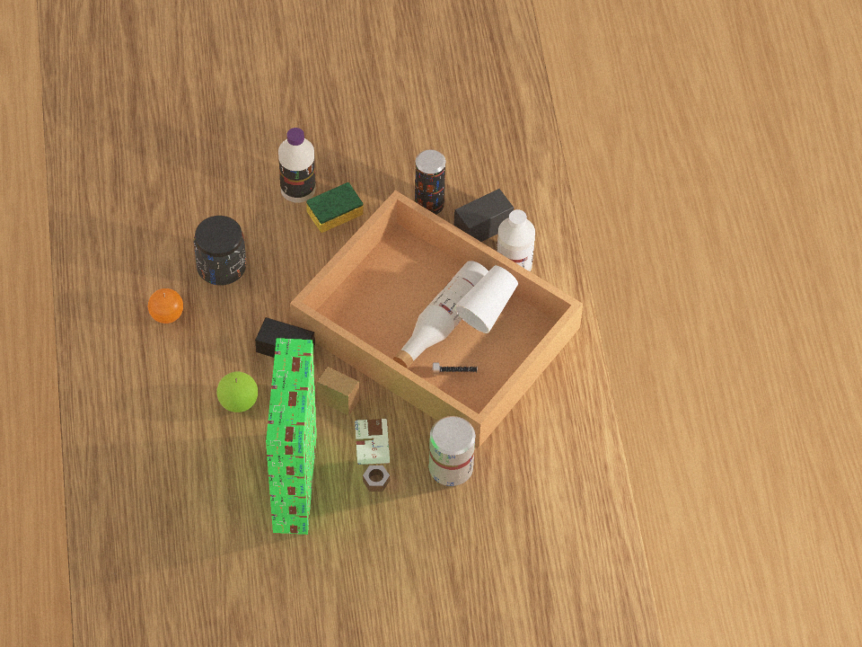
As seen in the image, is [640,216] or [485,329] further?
[640,216]

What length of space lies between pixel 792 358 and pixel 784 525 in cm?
41.4

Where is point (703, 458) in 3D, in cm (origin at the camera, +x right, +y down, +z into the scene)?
(57.4, 28.4, 506.2)

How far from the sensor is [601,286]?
5299 millimetres

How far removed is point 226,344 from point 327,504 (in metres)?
0.360

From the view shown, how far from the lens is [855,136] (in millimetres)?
5543

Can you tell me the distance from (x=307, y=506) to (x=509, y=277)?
0.542 meters

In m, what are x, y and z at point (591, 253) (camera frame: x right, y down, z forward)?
(0.356, -0.155, 5.347)

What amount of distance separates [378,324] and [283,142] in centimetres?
36.9

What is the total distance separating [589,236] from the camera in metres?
5.372

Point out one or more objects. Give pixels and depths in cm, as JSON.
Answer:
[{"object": "nut", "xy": [375, 472], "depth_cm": 399.5}, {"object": "box", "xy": [483, 215], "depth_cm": 422.6}]

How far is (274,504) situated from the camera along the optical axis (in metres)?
3.860

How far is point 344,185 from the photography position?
4290 millimetres

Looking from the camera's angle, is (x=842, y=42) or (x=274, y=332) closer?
(x=274, y=332)

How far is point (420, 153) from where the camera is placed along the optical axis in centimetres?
420.8

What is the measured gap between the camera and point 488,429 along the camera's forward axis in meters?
4.031

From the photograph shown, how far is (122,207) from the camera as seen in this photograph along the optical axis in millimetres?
4296

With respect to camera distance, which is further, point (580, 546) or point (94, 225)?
point (94, 225)
